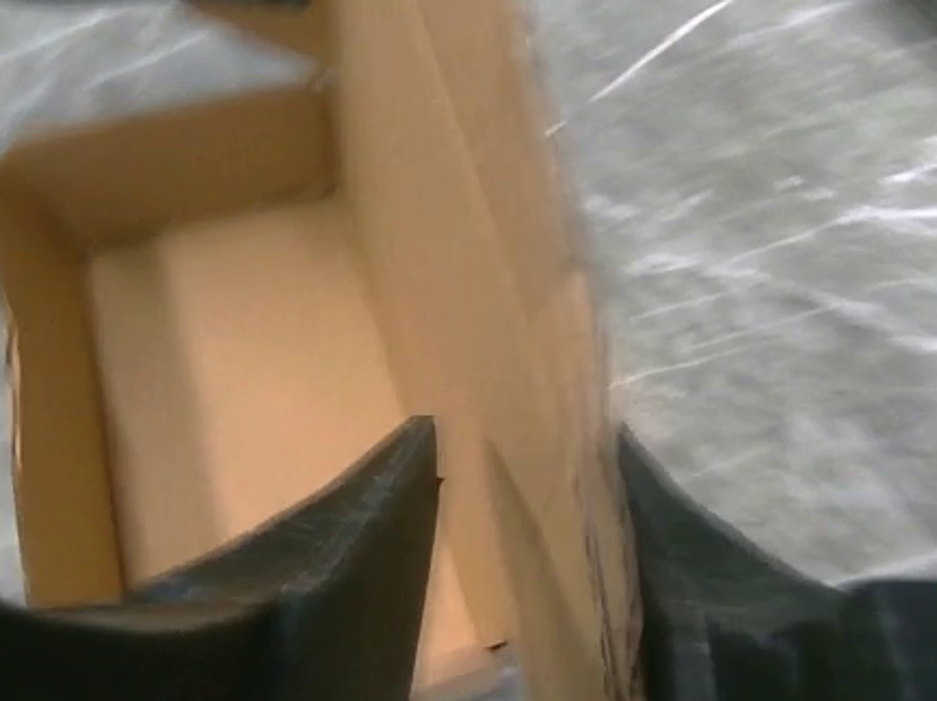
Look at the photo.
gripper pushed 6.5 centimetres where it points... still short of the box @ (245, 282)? yes
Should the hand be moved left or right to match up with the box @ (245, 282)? left
